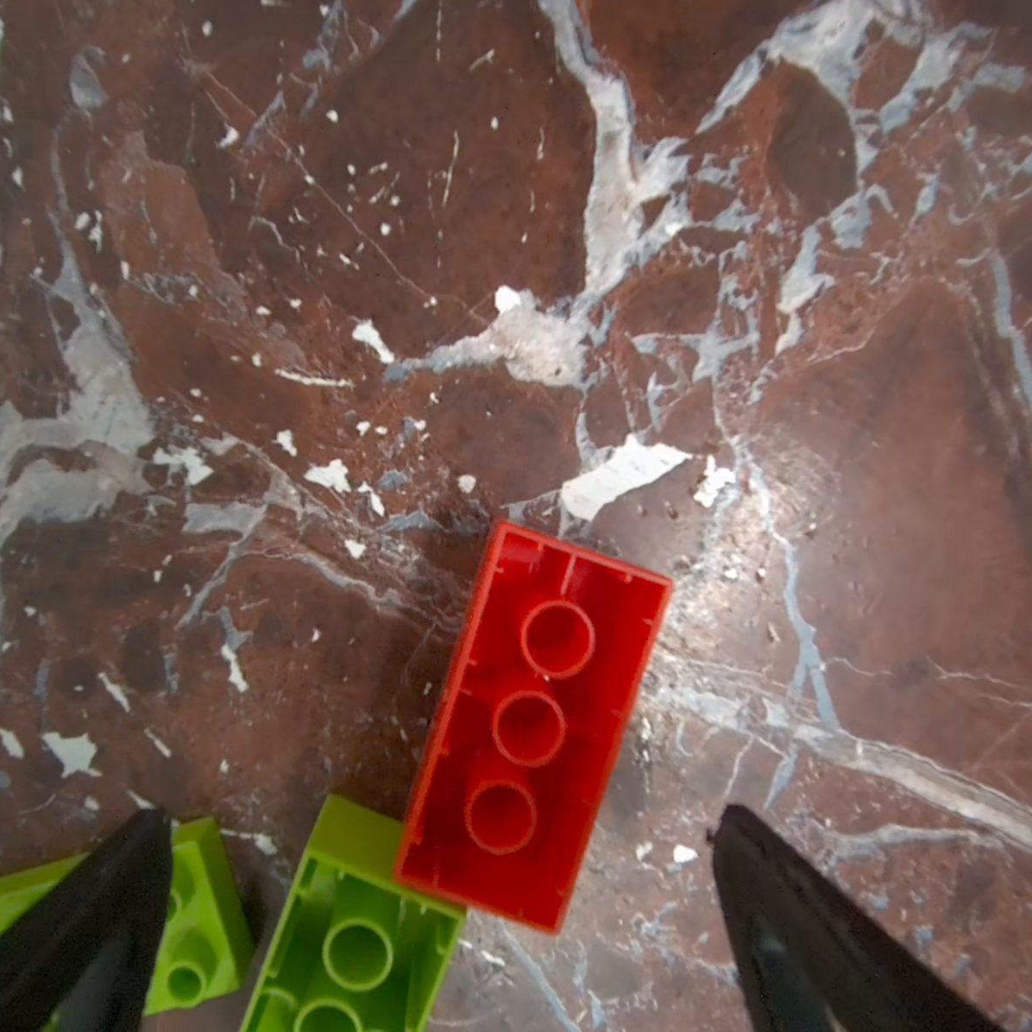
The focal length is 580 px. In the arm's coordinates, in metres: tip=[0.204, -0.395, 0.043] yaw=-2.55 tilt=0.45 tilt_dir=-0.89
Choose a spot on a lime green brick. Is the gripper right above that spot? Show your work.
Lime green brick: at (352, 930)
Going straight down, the gripper lands at: (440, 802)
Gap right in the picture: about -0.018 m
Gap up in the picture: about -0.024 m
Picture right, in the arm's axes = (cos(yaw), sin(yaw)) = (cos(-2.55), sin(-2.55)) = (-0.830, -0.558)
Picture up, in the arm's axes = (-sin(yaw), cos(yaw)) = (0.558, -0.830)
Move = gap right * picture right + gap up * picture up = -0.018 * (-0.830, -0.558) + (-0.024) * (0.558, -0.830) = (0.002, 0.030) m
Goal = tip + move = (0.204, -0.395) + (0.002, 0.030) = (0.206, -0.365) m
Distance to move = sqrt(0.002^2 + 0.030^2) = 0.030 m
Lined up (within 0.02 m)? 0.030 >= 0.02, so no
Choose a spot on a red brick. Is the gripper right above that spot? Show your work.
Red brick: at (533, 723)
Going straight down, the gripper lands at: (440, 802)
Gap right in the picture: about 0.017 m
Gap up in the picture: about 0.015 m
Picture right, in the arm's axes = (cos(yaw), sin(yaw)) = (cos(-2.55), sin(-2.55)) = (-0.830, -0.558)
Picture up, in the arm's axes = (-sin(yaw), cos(yaw)) = (0.558, -0.830)
Move = gap right * picture right + gap up * picture up = 0.017 * (-0.830, -0.558) + 0.015 * (0.558, -0.830) = (-0.006, -0.022) m
Goal = tip + move = (0.204, -0.395) + (-0.006, -0.022) = (0.198, -0.417) m
Distance to move = sqrt((-0.006)^2 + (-0.022)^2) = 0.023 m
Lined up (within 0.02 m)? 0.023 >= 0.02, so no
